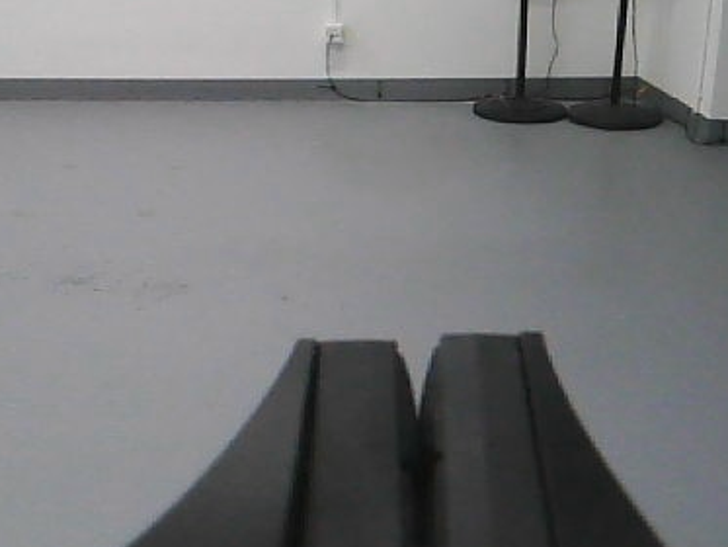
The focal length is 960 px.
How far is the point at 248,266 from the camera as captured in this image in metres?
2.45

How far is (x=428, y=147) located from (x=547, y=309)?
1.27 m

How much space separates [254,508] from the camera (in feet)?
0.32

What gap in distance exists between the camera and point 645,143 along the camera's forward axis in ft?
11.19

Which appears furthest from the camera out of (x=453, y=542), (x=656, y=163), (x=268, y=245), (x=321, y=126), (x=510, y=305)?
(x=321, y=126)

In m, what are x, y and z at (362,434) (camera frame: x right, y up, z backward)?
(0.000, -0.018, -0.110)

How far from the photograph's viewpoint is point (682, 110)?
3.56 meters

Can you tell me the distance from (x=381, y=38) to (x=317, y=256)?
1.66 meters

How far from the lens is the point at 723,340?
81.95 inches

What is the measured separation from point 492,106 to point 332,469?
12.293 ft

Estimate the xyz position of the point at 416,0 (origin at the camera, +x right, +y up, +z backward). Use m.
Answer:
(0.211, 1.102, -3.807)

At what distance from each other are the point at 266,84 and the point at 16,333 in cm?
201.8

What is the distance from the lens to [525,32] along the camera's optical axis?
12.183 ft

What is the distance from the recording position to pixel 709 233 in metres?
2.64

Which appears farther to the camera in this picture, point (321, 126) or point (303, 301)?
point (321, 126)

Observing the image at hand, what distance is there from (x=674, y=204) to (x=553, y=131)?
0.81m

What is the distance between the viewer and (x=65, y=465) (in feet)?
5.62

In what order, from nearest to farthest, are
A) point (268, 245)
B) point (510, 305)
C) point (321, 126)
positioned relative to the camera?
point (510, 305)
point (268, 245)
point (321, 126)

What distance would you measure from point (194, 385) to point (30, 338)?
0.43m

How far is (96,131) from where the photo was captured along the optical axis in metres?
3.54

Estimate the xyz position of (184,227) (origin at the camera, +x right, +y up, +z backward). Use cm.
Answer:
(-49.3, 12.8, -268.7)

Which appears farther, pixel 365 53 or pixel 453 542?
pixel 365 53

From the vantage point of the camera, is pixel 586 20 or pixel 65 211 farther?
pixel 586 20
